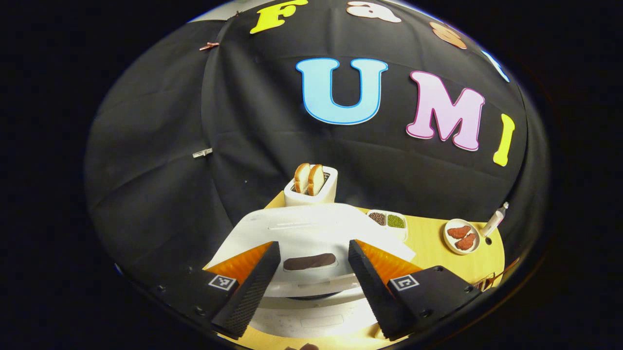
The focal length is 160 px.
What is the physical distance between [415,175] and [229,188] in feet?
2.870

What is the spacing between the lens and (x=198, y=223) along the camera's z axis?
63.4cm

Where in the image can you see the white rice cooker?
[311, 228]

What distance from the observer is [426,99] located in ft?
1.180

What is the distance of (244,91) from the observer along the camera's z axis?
1.698ft

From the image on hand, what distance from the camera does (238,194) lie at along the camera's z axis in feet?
2.540

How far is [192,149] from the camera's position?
22.08 inches

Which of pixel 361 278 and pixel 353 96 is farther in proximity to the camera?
pixel 353 96

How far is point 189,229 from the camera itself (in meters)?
0.577

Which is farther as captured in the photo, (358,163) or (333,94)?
(358,163)

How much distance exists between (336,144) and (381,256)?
0.499m

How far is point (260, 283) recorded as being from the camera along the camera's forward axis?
8.4cm

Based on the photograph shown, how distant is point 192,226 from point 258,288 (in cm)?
80.7

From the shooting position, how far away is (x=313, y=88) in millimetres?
470

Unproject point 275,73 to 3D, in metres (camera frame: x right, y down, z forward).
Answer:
(-0.146, -0.472, 0.468)

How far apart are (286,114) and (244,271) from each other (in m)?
0.582

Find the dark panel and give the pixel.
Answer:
(309, 261)

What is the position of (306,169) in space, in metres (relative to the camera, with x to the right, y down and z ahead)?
(-0.015, -0.027, 0.427)

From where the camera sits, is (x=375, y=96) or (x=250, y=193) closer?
(x=375, y=96)
